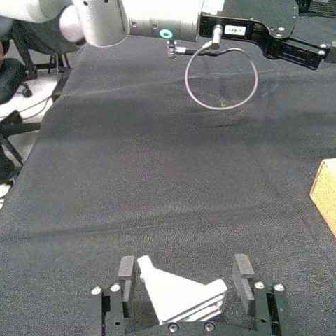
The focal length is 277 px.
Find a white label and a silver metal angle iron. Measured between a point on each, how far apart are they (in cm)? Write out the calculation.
White label: at (236, 31), depth ≈ 28.7 cm
Silver metal angle iron: at (182, 295), depth ≈ 15.8 cm
Offset in the image plane ≈ 22.6 cm
Depth offset = 28.7 - 15.8 = 12.9 cm
Total distance = sqrt(offset in the image plane^2 + depth offset^2) = sqrt(22.6^2 + 12.9^2) = 26.0 cm
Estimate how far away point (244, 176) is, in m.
0.269
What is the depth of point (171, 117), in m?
0.359
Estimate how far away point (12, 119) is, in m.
1.570
